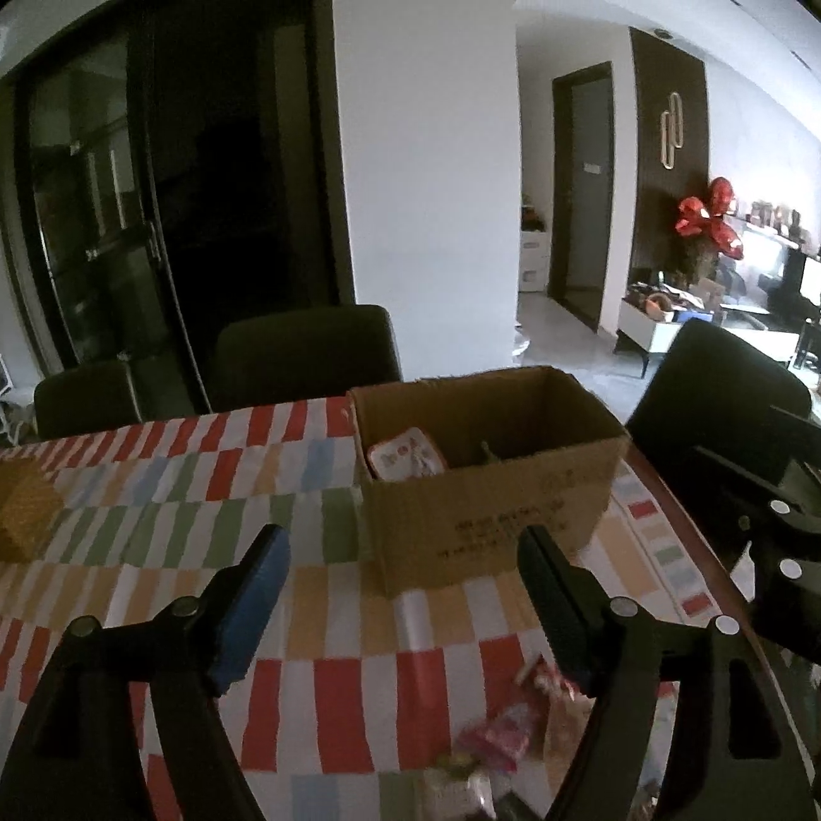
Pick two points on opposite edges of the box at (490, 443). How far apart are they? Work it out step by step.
Actual size ≈ 20.9 cm
Edges: (481, 373), (508, 571)
Size in pixels = sqrt((508 - 481)^2 + (571 - 373)^2) = 200 px
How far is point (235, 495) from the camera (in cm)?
48.4
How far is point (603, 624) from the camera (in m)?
0.071
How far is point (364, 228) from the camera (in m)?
1.172
